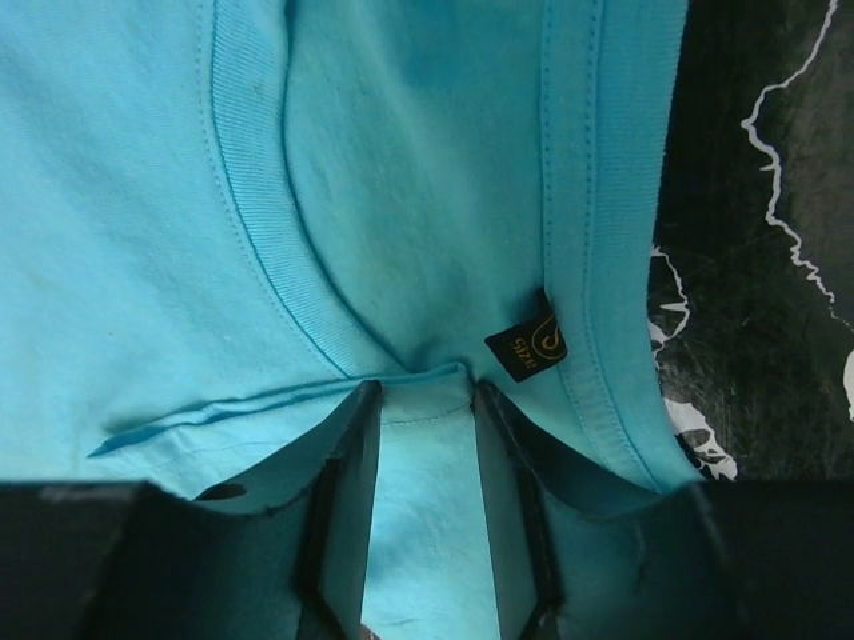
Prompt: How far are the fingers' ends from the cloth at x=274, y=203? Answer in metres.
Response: The distance from the fingertips to the cloth at x=274, y=203 is 0.065 metres.

